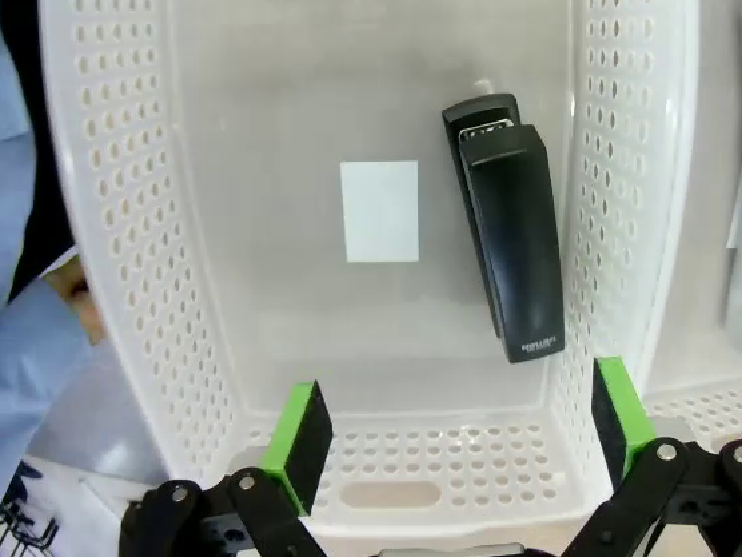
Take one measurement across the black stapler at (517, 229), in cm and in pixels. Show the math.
True size ≈ 11.9 cm
Edge pixels: (485, 96), (548, 354)
Size in the image = √((548 - 485)² + (354 - 96)²) = 266 px
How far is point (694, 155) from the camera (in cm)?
21.8
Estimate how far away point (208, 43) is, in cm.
19.0
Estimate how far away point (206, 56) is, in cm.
19.2
